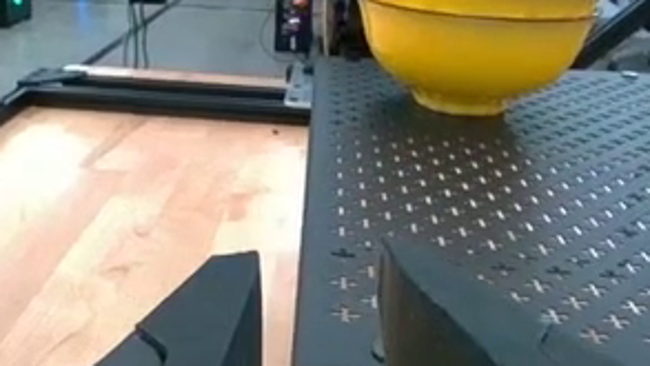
**Question:** Verify: the spot at pixel (478, 214) has smaller depth from the camera than the spot at pixel (267, 282). (yes/no)
**Answer:** yes

**Question:** Verify: the spot at pixel (382, 18) has smaller depth from the camera than the spot at pixel (220, 105). (yes/no)
**Answer:** yes

**Question:** Verify: the spot at pixel (451, 92) has smaller depth from the camera than the spot at pixel (94, 256). (yes/no)
**Answer:** yes

